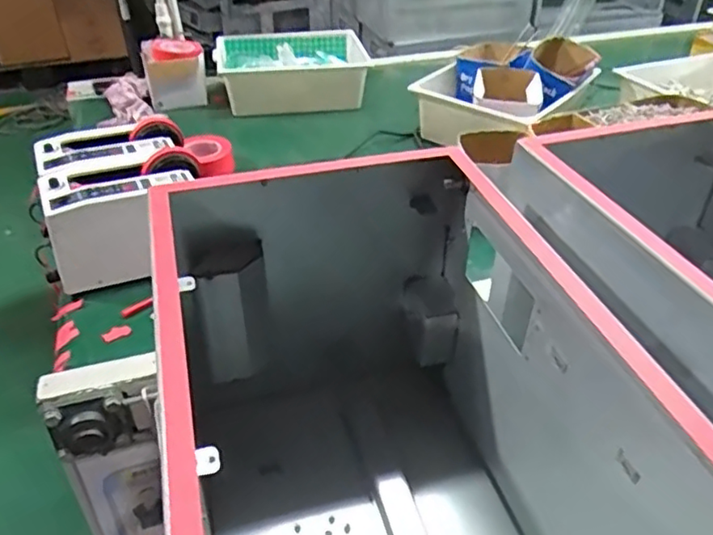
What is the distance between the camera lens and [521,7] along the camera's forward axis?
2.067 meters

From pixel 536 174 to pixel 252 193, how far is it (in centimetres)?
27.8

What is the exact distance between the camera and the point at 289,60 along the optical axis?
149.5 centimetres

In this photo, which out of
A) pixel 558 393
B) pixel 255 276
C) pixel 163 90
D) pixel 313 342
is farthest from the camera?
pixel 163 90

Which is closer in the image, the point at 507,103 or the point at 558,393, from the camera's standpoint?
the point at 558,393

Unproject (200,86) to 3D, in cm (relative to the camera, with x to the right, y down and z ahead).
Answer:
(-39.3, -45.3, 158.3)

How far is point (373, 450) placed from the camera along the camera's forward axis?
750mm

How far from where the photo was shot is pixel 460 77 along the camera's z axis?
142.9 centimetres

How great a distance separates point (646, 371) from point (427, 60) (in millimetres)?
1549

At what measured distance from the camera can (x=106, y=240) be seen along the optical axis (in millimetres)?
952

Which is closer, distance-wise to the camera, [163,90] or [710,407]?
[710,407]

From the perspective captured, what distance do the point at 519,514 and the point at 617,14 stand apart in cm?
218.3

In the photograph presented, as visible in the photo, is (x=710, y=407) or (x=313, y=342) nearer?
(x=710, y=407)

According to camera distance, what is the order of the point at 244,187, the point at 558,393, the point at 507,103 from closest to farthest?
the point at 558,393
the point at 244,187
the point at 507,103

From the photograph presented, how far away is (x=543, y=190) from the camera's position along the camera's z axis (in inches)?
24.31

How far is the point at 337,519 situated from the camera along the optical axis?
0.650 meters

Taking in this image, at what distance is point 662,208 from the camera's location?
0.856 meters

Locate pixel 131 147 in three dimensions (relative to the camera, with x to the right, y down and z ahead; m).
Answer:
(-0.358, -0.191, 1.003)

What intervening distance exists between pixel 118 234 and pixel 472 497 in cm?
63.3

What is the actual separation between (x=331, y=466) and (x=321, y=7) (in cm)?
243.0

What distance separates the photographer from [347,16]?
2626 millimetres

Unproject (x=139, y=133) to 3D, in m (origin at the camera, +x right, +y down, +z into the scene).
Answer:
(-0.356, -0.220, 1.035)

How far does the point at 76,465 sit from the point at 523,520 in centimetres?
56.0
